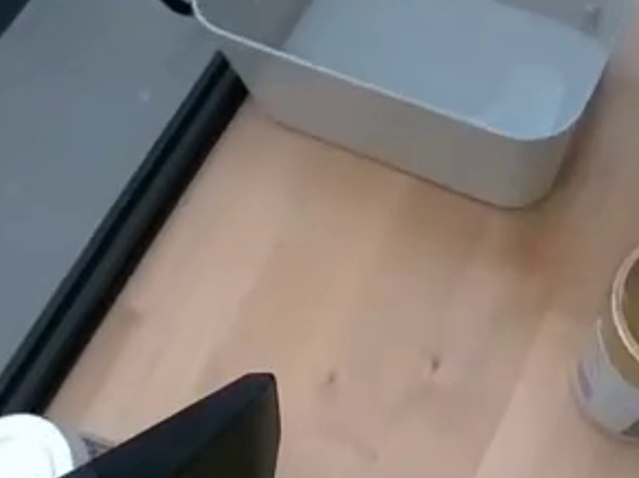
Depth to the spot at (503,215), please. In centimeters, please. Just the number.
36.4
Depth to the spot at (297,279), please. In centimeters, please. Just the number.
37.2
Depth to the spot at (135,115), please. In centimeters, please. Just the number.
151.1
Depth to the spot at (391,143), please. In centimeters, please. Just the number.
35.7
